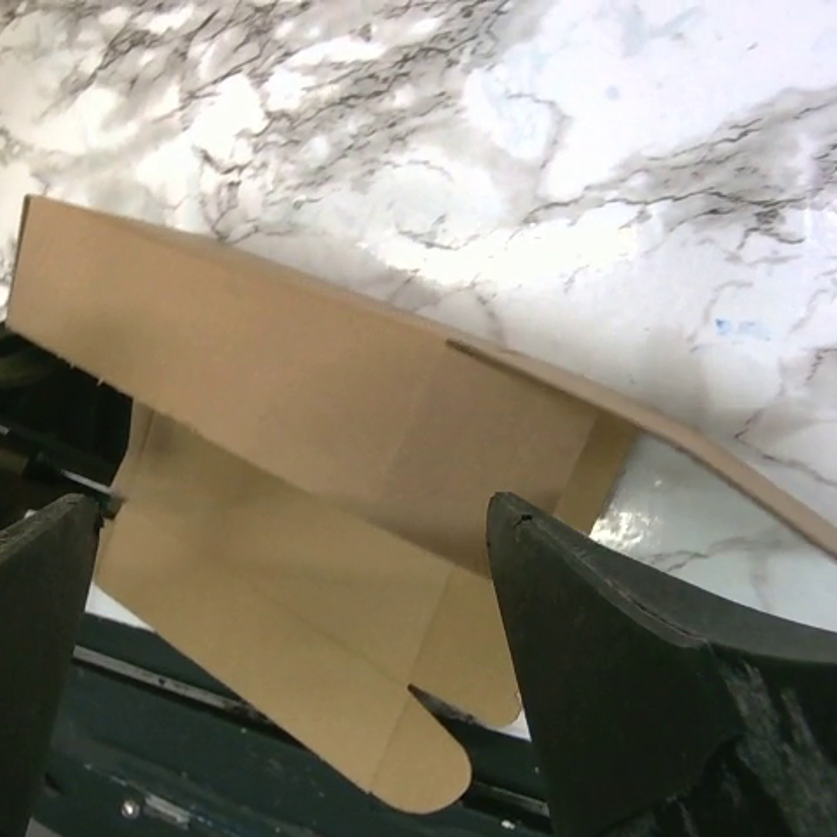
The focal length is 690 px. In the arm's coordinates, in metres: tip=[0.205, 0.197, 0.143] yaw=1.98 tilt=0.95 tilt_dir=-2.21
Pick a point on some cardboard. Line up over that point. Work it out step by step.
Cardboard: pixel (325, 440)
Going straight down, the gripper lands at: (377, 485)
Offset right in the picture ≈ -0.016 m
Offset up in the picture ≈ 0.011 m
Picture right, in the arm's axes = (cos(yaw), sin(yaw)) = (cos(1.98), sin(1.98)) = (-0.398, 0.917)
Picture up, in the arm's axes = (-sin(yaw), cos(yaw)) = (-0.917, -0.398)
Move = offset right × picture right + offset up × picture up = -0.016 × (-0.398, 0.917) + 0.011 × (-0.917, -0.398) = (-0.004, -0.019) m
New position = tip + move = (0.205, 0.197) + (-0.004, -0.019) = (0.201, 0.178) m
Length of the move = √((-0.004)² + (-0.019)²) = 0.019 m
Lined up before the move (within 0.02 m)? 0.019 < 0.02, so yes
